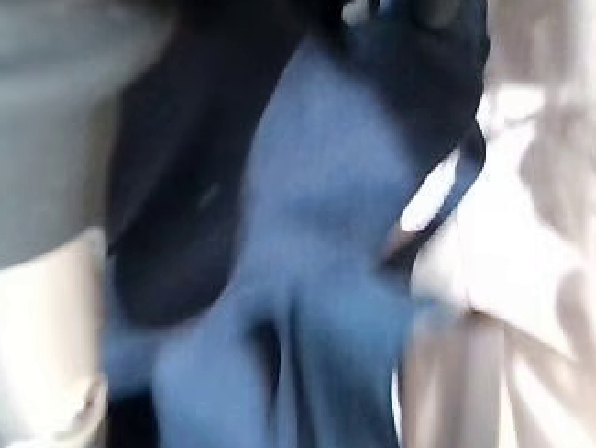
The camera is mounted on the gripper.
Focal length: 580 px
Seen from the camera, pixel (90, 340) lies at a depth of 81 millimetres.
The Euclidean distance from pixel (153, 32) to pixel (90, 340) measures 45 millimetres.
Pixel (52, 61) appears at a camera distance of 54 millimetres.
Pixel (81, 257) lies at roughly 74 millimetres from the camera.
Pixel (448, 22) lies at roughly 141 millimetres from the camera.
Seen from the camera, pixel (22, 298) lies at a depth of 70 millimetres.
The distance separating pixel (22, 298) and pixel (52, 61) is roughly 31 millimetres.
